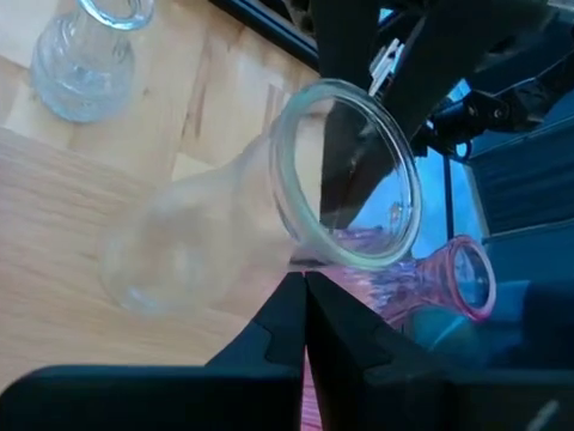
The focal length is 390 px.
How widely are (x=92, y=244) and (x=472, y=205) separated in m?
2.86

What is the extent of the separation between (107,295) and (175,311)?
0.04m

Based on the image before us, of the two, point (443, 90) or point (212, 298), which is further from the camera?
point (212, 298)

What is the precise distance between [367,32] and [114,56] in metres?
0.25

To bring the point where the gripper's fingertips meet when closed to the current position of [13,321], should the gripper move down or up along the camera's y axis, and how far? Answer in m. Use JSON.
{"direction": "down", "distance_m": 0.024}

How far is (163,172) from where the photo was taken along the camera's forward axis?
368 mm

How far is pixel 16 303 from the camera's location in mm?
156

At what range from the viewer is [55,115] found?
0.32m

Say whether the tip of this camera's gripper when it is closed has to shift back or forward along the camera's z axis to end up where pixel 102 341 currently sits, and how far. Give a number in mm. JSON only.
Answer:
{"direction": "forward", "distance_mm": 64}

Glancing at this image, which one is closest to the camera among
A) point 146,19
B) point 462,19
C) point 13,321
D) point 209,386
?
point 209,386

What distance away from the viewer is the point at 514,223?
259.1cm

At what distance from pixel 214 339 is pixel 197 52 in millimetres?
338

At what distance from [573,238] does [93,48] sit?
2753 millimetres

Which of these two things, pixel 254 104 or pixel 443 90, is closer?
pixel 443 90

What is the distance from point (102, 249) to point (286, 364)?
0.15m

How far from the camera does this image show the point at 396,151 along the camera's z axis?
120 mm

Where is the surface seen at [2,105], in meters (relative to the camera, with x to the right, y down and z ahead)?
(-0.228, -0.088, 0.295)

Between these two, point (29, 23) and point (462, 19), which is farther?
point (29, 23)

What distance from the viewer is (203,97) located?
41.8cm

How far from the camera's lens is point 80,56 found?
28.7cm

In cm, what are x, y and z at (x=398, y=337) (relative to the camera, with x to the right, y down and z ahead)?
(2.0, 2.2, 6.9)

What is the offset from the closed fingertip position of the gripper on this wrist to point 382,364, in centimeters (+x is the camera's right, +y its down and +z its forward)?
(1.1, 0.2, -5.1)

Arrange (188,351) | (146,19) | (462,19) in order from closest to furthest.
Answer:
(462,19) → (188,351) → (146,19)

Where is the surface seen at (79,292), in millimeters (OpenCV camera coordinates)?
(-96, 36, 173)

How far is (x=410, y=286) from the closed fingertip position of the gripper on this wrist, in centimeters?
9.5

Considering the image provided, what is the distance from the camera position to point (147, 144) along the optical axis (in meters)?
0.36

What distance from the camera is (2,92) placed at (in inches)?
11.73
